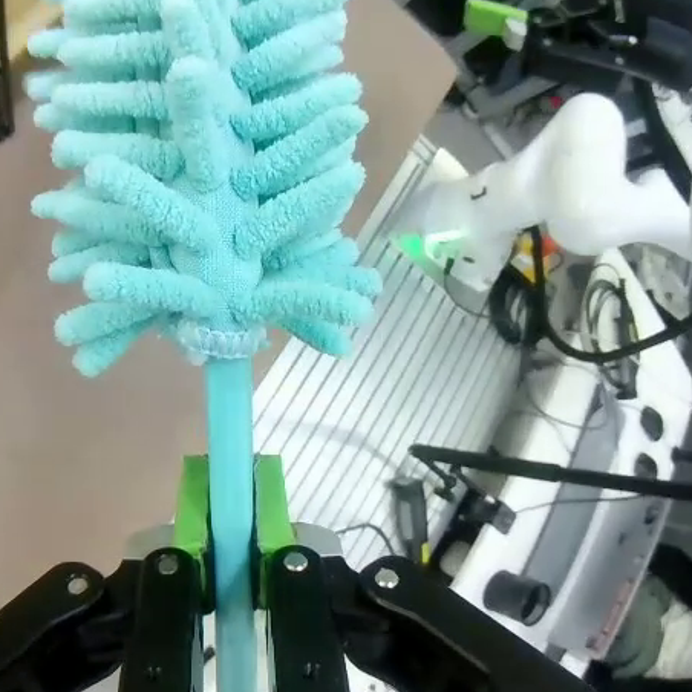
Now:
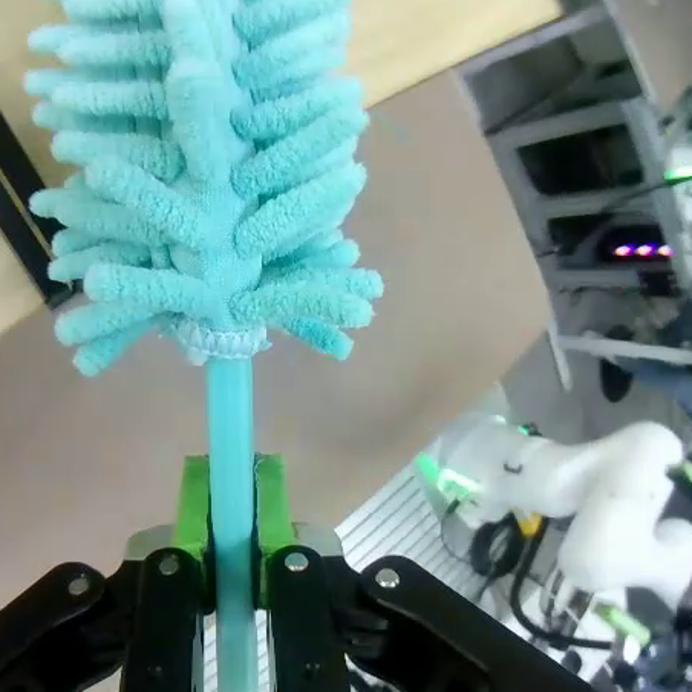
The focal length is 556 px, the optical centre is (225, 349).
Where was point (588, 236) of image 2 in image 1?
[505, 59]
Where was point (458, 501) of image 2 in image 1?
[451, 260]
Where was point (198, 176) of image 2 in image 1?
moved
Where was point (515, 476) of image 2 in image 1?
[483, 199]
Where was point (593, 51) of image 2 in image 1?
out of view
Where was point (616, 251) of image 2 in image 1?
hidden
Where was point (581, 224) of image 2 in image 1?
[493, 50]
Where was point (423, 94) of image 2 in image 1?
out of view
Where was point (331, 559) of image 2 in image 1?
on the gripper
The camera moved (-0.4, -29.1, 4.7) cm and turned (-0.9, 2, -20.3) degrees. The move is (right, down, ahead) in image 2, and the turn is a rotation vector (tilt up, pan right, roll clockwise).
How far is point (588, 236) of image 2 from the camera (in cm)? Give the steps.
In image 1: (505, 59)
Lens distortion: too large to triangulate
Depth by eye ≈ 172.7 cm
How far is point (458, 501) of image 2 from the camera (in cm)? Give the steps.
In image 1: (451, 260)
Lens distortion: too large to triangulate
Depth by eye ≈ 88.7 cm
